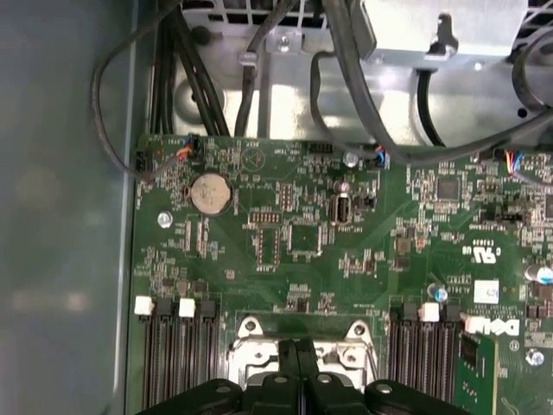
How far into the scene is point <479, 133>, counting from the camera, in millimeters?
192 mm, roughly.
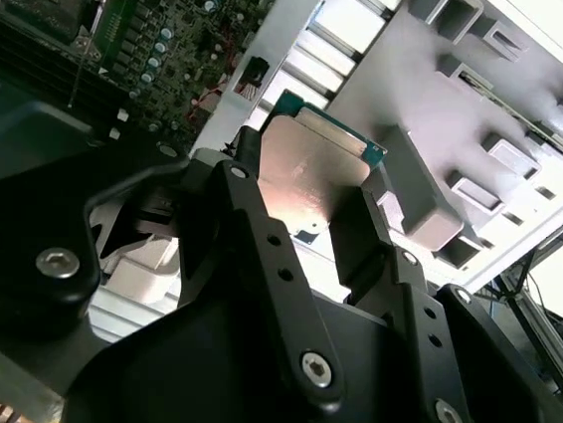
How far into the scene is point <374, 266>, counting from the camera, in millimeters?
121 mm, roughly.
